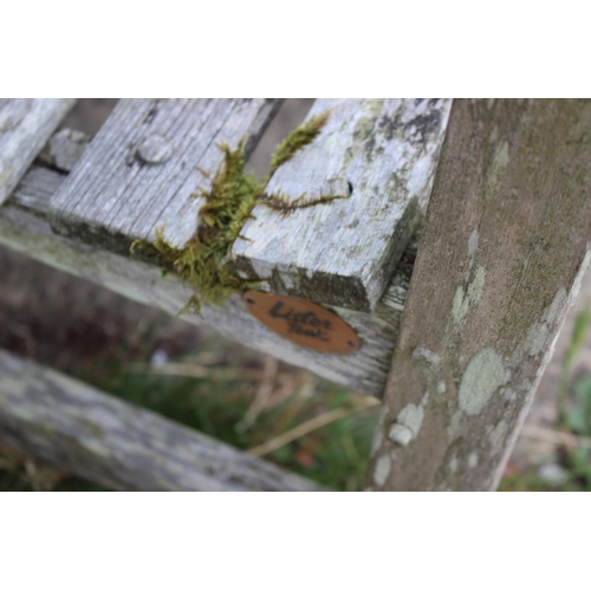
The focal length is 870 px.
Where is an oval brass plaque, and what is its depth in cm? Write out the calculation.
Position in the image: (303, 323)
Endpoints: (244, 297), (358, 346)
Apparent size = √((358 − 244)² + (346 − 297)²) = 124 px
Physical size ≈ 5.8 cm
Distance = focal length × physical size ÷ apparent size = 870 × 5.8 ÷ 124 = 40.7 cm
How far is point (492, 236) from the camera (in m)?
0.32
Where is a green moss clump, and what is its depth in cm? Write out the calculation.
Position in the image: (226, 221)
Endpoints: (181, 311), (328, 112)
Apparent size = √((328 − 181)² + (311 − 112)²) = 247 px
Physical size ≈ 10.7 cm
Distance = focal length × physical size ÷ apparent size = 870 × 10.7 ÷ 247 = 37.7 cm
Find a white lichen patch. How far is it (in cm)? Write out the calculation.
Position in the image: (481, 381)
Endpoints: (466, 413), (494, 351)
Apparent size = √((494 − 466)² + (413 − 351)²) = 68 px
Physical size ≈ 2.9 cm
Distance = focal length × physical size ÷ apparent size = 870 × 2.9 ÷ 68 = 37.1 cm
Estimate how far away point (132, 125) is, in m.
0.40
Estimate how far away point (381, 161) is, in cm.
36.9
